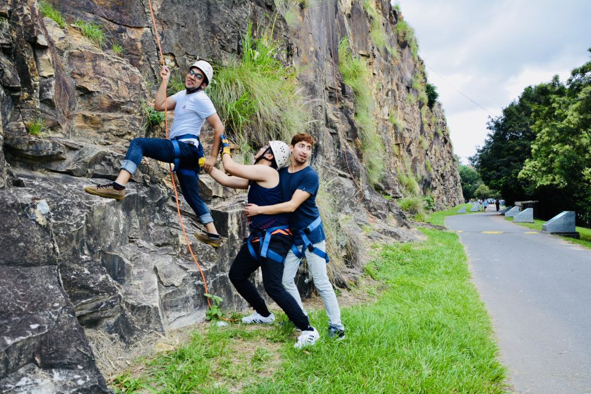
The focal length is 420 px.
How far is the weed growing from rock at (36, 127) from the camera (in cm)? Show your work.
Endpoints: (27, 131), (44, 123)
True span: about 19.3 cm
Span in the image = sqrt((44 - 27)^2 + (131 - 123)^2) = 19 px
Distance = focal length * true span / span in the image = 420 * 19.3 / 19 = 426.6 cm
